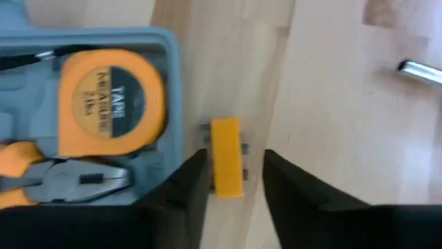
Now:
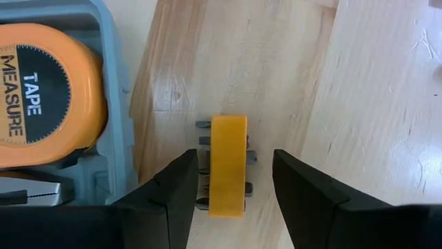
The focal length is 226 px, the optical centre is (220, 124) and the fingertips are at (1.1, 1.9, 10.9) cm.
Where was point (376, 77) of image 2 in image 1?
[323, 81]
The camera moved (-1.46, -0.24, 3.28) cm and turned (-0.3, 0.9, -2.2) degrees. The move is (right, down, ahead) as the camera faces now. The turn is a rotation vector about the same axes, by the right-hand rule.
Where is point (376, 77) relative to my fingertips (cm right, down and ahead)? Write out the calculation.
Match in image 1: (323, 81)
Lens distortion: small
With the camera's turn undone = (323, 81) rotated by (0.3, -0.9, 2.2) degrees = (320, 84)
Shift in x = 320 − 376 = -56 px
Pixels from centre = 320 − 220 = 100 px
Depth = (focal length × move right − pixels from centre × move ahead) / shift = (226 × (-1.46) − 100 × 3.28) / (-56) = (-329.96 − 328) / (-56) = -657.96 / (-56) = 11.7 cm
Right of the camera = (x − centre x) × depth / focal length = (376 − 220) × 11.7 / 226 = 8.1 cm
Down from the camera = (y − centre y) × depth / focal length = (77 − 124) × 11.7 / 226 = -2.4 cm
From the fingertips = (right, down, depth) − fingertips = (8.1, -2.4, 11.7) − (1.1, 1.9, 10.9) = (7.0, -4.3, 0.8) cm
Between the fingers? no
